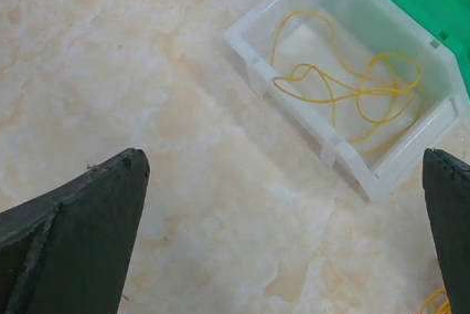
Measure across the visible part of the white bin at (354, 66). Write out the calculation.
Real size ≈ 12.4 cm
Endpoints: (299, 122), (406, 14)
Size in the image = √((406 − 299)² + (122 − 14)²) = 152 px
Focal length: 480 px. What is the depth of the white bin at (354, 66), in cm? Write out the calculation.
Depth = focal length × real size ÷ size in the image = 480 × 12.4 ÷ 152 = 39.2 cm
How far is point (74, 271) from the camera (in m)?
0.098
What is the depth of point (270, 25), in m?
0.415
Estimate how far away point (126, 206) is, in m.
0.129
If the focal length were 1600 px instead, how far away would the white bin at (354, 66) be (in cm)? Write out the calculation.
Depth = focal length × real size ÷ size in the image = 1600 × 12.4 ÷ 152 = 130.5 cm
